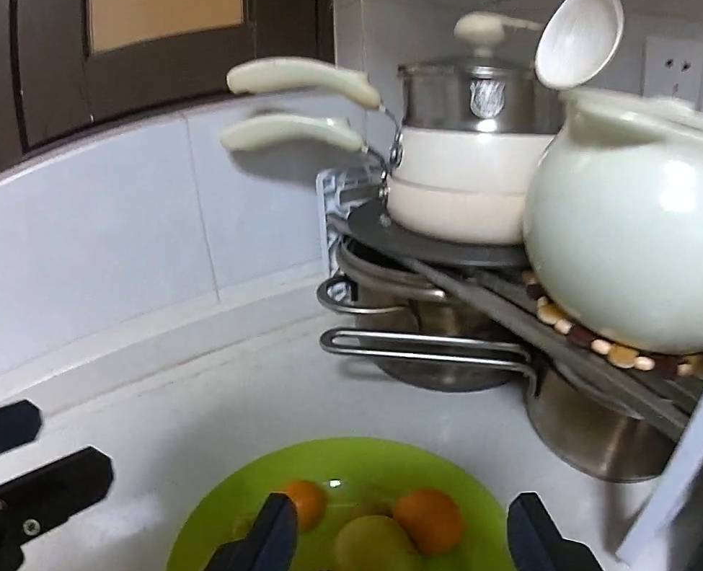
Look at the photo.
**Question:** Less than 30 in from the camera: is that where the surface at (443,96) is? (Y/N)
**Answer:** Y

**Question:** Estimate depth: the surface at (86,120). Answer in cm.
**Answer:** 38.8 cm

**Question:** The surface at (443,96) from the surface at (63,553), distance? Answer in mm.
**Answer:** 454 mm

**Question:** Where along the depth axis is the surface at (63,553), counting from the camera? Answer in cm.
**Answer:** 24.3 cm

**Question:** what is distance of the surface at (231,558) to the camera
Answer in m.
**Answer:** 0.081 m

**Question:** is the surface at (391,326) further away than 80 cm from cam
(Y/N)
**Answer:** N

